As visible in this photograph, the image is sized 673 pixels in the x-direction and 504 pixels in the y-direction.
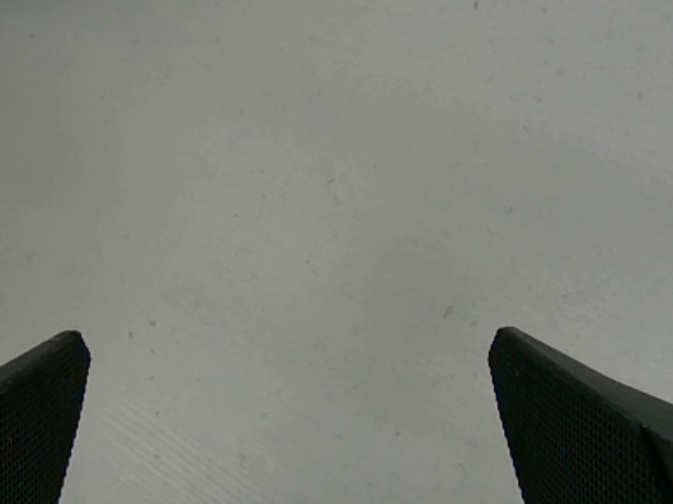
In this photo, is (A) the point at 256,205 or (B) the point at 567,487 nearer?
(B) the point at 567,487

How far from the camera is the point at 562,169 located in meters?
0.38

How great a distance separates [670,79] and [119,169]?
1.075 feet

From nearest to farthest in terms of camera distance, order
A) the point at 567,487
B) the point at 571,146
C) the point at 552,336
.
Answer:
the point at 567,487 < the point at 552,336 < the point at 571,146

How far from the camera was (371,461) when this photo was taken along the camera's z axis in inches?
13.95

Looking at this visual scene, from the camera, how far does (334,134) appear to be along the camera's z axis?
1.342ft

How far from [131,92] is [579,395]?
1.323 ft

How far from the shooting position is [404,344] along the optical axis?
0.37m

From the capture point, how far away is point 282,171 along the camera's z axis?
409mm

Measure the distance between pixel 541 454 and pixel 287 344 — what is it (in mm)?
265

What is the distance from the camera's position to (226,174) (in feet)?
1.37

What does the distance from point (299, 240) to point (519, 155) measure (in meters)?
0.13

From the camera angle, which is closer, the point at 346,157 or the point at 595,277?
the point at 595,277

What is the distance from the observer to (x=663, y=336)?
13.52 inches

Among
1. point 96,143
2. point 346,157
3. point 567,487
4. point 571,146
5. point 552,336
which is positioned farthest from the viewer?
point 96,143

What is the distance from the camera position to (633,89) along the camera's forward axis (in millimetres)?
380

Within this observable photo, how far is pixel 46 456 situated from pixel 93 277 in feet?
1.02

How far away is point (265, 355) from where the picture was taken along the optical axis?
1.249 ft

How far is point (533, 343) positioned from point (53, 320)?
1.157 ft

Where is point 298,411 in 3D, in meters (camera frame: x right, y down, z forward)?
(-0.021, 0.086, 0.369)

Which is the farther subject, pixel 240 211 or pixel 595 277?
pixel 240 211

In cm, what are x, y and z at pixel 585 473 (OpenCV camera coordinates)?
(3.7, 3.3, 10.5)

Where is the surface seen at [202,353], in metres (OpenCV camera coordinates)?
(-0.077, 0.058, 0.389)
